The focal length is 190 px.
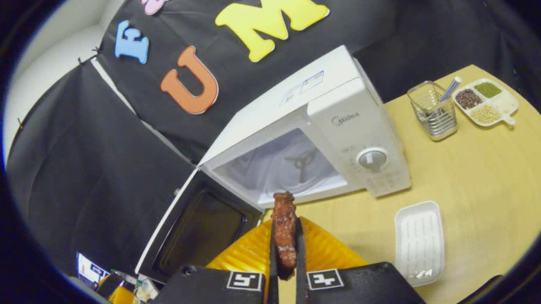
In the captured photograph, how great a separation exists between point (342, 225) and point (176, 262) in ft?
1.171

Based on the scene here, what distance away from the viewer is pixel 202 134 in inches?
37.51

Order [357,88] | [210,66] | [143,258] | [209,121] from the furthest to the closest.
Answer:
1. [209,121]
2. [210,66]
3. [143,258]
4. [357,88]

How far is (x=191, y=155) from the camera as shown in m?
1.086

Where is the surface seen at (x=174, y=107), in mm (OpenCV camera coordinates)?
(-506, -261, 873)

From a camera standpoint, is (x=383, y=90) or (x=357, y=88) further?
(x=383, y=90)

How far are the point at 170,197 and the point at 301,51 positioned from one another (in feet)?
3.116

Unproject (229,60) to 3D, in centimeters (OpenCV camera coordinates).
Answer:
(-17.1, -41.9, 67.1)

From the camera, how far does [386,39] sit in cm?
42.9

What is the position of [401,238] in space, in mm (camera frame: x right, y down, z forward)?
(212, 166, 223)

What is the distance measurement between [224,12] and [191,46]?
22.5cm

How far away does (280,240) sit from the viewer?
0.340ft

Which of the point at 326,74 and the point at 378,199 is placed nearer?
the point at 326,74

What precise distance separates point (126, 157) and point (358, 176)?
982 millimetres

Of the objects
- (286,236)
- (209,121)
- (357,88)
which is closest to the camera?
(286,236)

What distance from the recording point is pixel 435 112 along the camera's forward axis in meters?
0.281

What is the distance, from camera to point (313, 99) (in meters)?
0.237

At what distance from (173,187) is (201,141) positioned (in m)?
0.322

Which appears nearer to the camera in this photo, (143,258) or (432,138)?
(143,258)

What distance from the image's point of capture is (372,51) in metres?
0.481

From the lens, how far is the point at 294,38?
1.816ft

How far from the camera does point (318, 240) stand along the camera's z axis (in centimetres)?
10.3

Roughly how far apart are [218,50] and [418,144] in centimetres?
78.7
